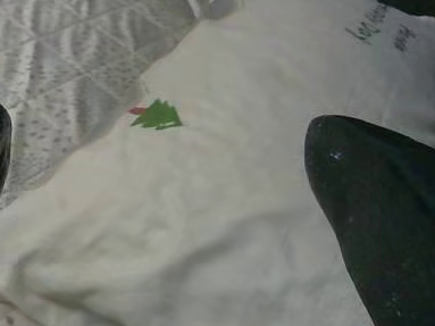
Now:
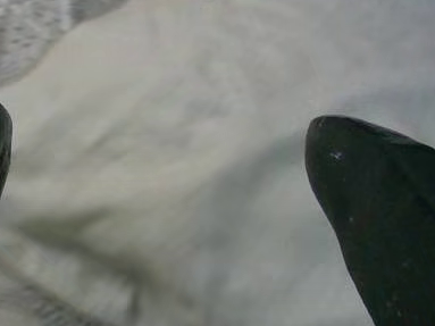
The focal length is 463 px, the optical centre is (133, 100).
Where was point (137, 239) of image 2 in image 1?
[117, 307]
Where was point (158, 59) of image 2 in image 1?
[129, 185]
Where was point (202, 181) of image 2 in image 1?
[154, 272]
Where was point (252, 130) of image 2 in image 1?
[184, 239]
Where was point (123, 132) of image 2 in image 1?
[106, 237]
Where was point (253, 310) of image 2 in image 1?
out of view
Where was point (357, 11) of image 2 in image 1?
[261, 144]
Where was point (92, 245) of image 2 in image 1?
[90, 309]
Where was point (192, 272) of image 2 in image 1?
out of view
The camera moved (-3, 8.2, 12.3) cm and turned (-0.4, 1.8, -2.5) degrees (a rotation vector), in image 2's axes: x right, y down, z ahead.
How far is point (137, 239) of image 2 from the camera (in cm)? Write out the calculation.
Same point in image 1: (117, 307)
Lens distortion: small
Corrected for the turn = (117, 307) rotated by (0.4, -1.8, 2.5) degrees = (94, 302)
Shift in y = 302 - 239 = 63 px
Pixels from centre = 302 - 100 = 202 px
Depth = (focal length * move down - pixels from centre * move ahead) / shift = (463 * 8.2 - 202 * 12.3) / 63 = (3796.6 - 2484.6) / 63 = 1312 / 63 = 20.8 cm
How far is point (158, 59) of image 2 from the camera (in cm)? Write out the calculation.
Same point in image 1: (129, 185)
Lens distortion: small
Corrected for the turn = (129, 185) rotated by (0.4, -1.8, 2.5) degrees = (111, 181)
Shift in y = 181 - 59 = 122 px
Pixels from centre = 181 - 100 = 81 px
Depth = (focal length * move down - pixels from centre * move ahead) / shift = (463 * 8.2 - 81 * 12.3) / 122 = (3796.6 - 996.3) / 122 = 2800.3 / 122 = 23.0 cm
